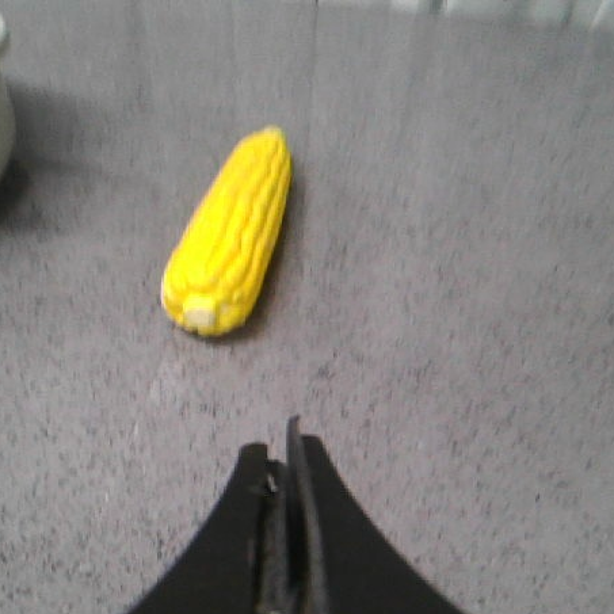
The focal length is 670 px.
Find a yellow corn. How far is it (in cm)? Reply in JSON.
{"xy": [216, 267], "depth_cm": 33.4}
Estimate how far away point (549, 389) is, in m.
0.344
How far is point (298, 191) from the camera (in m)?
0.455
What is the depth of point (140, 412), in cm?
32.7
